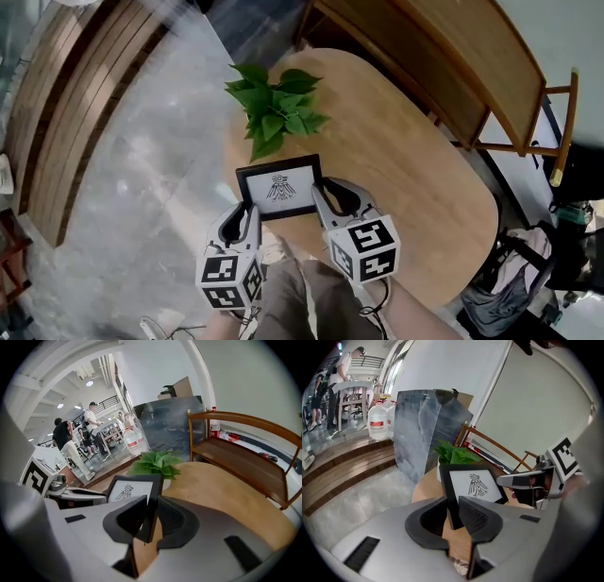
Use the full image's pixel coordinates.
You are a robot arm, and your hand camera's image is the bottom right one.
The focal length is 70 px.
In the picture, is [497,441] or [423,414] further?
[497,441]

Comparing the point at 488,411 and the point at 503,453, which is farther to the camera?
the point at 503,453

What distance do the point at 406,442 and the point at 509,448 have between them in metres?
1.120

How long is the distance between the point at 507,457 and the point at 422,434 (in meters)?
1.012

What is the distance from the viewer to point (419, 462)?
45.6 centimetres

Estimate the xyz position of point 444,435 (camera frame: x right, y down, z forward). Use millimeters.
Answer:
(-52, -161, 429)

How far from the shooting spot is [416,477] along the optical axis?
1.863ft

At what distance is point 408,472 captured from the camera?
60.9 cm

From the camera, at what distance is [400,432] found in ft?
1.529

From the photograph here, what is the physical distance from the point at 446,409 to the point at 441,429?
0.350ft

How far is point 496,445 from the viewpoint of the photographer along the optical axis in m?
0.462

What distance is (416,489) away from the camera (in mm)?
236

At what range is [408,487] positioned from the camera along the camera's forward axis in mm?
635

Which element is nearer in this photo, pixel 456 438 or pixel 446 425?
pixel 446 425

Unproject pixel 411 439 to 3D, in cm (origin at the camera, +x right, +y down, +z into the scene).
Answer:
(-27.2, -14.8, 42.0)

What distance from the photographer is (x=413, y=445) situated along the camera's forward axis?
428 millimetres

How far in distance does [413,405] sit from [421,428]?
161 millimetres
